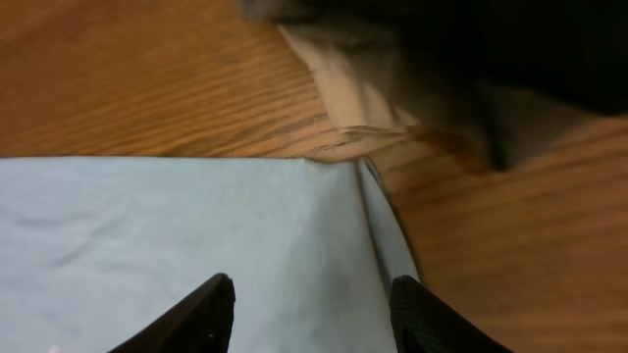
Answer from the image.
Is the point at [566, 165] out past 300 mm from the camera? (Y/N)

N

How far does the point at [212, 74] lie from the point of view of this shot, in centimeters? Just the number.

17.7

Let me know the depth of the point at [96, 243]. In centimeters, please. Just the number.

20.7

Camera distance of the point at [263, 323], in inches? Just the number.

7.2

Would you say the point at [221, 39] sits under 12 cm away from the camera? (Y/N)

N

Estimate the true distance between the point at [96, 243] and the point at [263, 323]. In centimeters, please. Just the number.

12.2

